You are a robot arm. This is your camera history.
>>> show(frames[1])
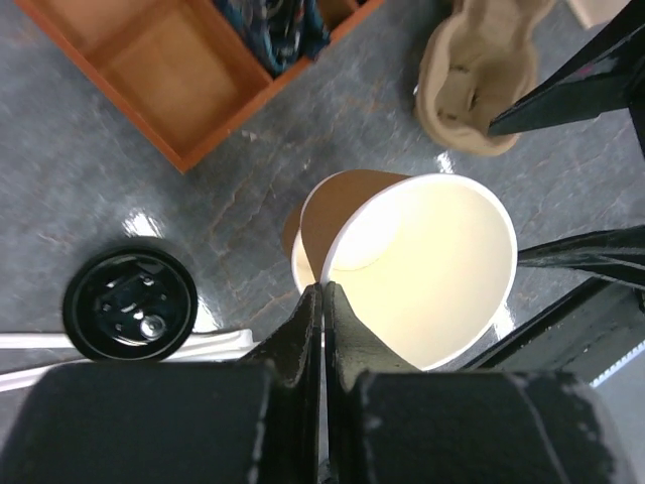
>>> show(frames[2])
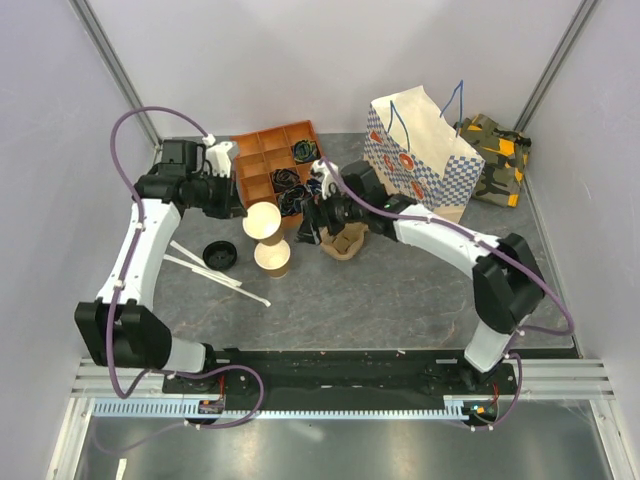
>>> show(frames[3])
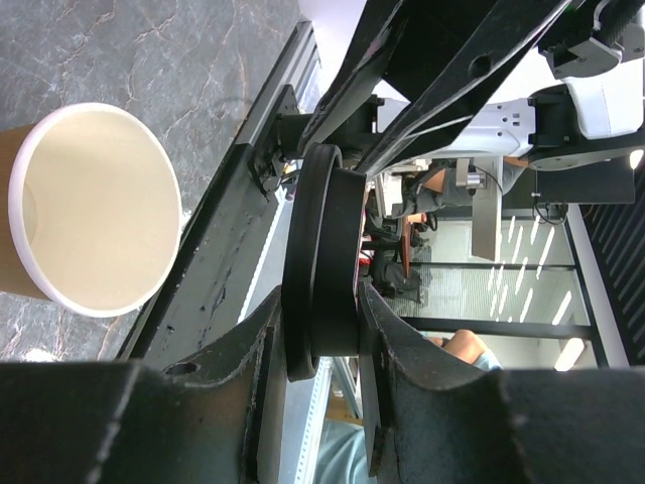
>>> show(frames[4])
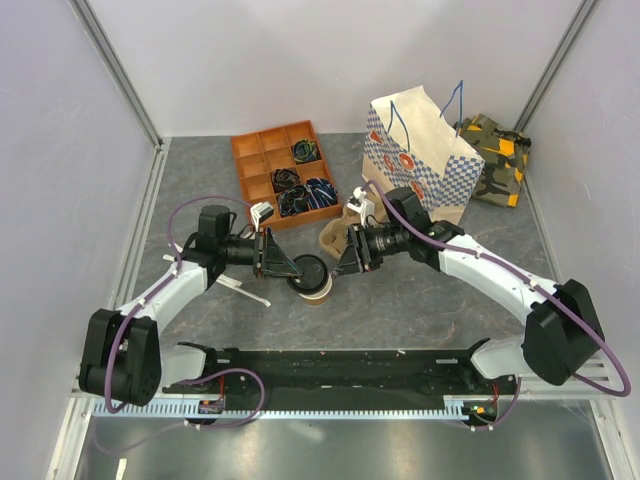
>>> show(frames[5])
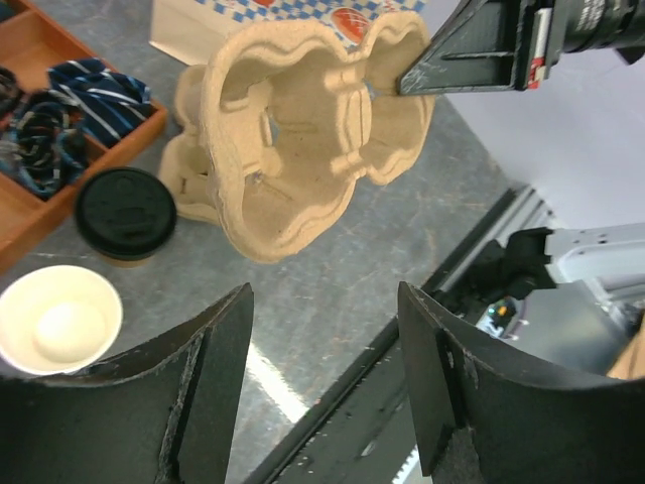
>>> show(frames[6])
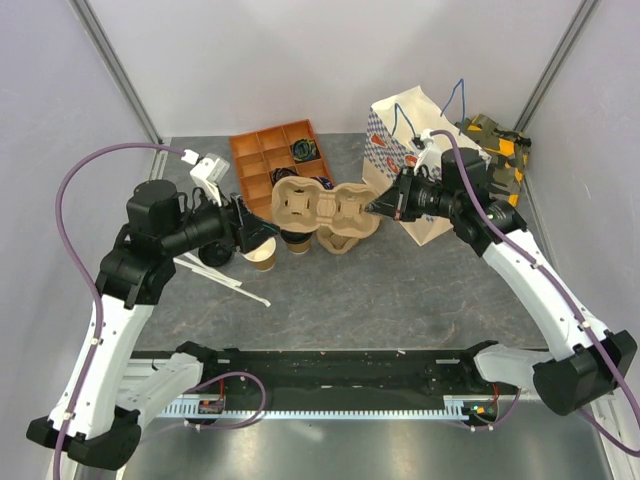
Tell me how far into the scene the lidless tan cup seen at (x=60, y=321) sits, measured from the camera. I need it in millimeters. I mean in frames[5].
380 mm
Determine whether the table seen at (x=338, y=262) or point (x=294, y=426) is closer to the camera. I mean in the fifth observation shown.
point (x=294, y=426)
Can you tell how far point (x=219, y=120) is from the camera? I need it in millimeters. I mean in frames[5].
146 mm
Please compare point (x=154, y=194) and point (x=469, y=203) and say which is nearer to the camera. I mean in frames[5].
point (x=154, y=194)
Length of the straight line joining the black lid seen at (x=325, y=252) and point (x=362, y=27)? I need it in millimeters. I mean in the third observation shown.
120 mm
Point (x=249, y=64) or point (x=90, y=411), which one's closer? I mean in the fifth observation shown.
point (x=90, y=411)
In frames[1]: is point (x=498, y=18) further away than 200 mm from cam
yes
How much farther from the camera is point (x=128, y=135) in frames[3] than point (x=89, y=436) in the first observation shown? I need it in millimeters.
151 mm
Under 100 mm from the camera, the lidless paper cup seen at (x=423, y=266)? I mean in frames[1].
no
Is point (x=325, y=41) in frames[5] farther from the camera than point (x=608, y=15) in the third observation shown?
no
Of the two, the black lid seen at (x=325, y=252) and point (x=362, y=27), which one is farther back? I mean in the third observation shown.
point (x=362, y=27)
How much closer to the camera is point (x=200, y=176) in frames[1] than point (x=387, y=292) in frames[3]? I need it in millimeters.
4033 mm
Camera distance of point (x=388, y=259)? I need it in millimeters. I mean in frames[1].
237 mm
